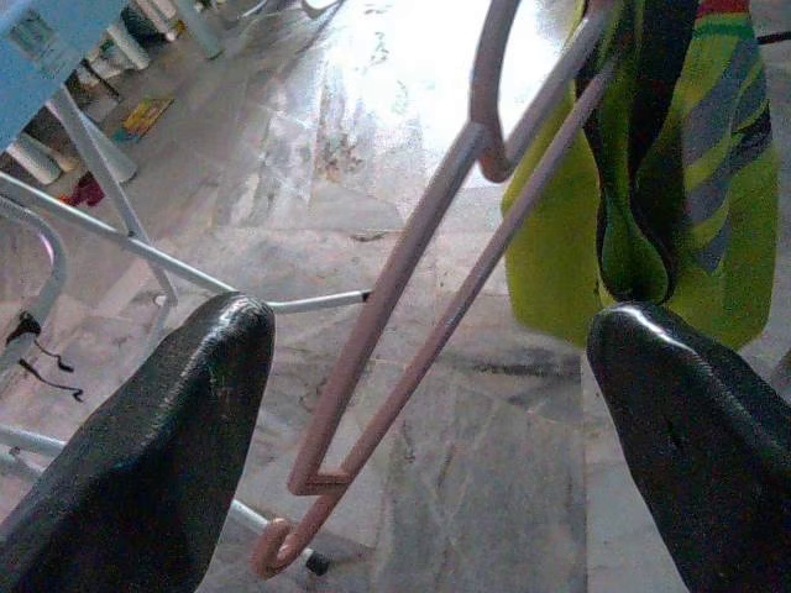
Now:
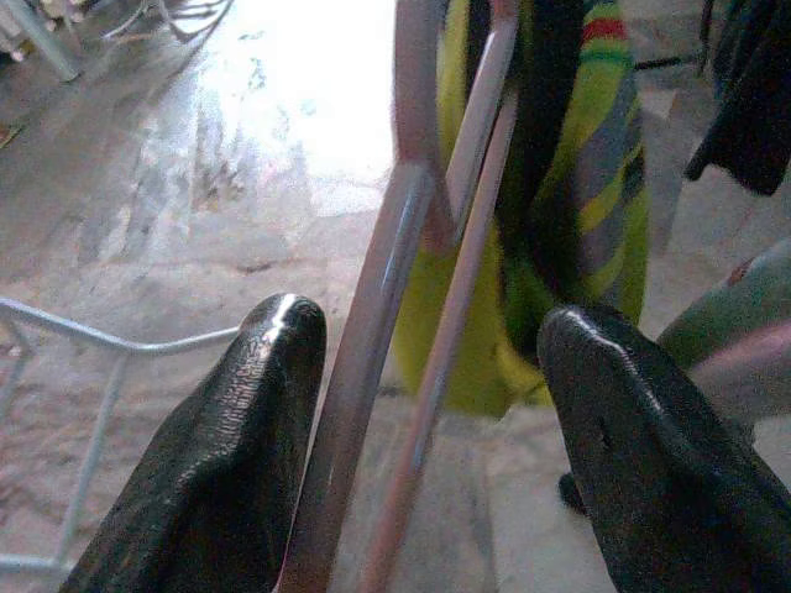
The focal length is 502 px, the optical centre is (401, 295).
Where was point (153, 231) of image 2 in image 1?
[277, 199]
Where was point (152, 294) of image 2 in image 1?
[274, 257]
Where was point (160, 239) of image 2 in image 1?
[282, 206]
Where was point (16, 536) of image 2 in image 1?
hidden
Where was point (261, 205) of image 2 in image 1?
[377, 177]
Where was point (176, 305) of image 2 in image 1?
[294, 268]
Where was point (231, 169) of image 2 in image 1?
[351, 142]
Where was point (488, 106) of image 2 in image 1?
moved
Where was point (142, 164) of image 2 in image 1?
[270, 136]
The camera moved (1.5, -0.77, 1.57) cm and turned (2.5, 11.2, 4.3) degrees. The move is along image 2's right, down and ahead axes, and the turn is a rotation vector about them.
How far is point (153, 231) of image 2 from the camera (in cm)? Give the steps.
Same point in image 1: (277, 199)
Lens distortion: small
Without the rotation = (277, 199) rotated by (-2.5, -11.2, -4.3) degrees = (161, 229)
Shift in x = 161 - 153 = 8 px, too small to triangulate
Estimated depth ~ 116.8 cm
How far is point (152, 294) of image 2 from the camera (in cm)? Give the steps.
Same point in image 1: (274, 257)
Lens distortion: small
Without the rotation = (274, 257) rotated by (-2.5, -11.2, -4.3) degrees = (161, 291)
Shift in x = 161 - 152 = 9 px, too small to triangulate
Estimated depth ~ 105.8 cm
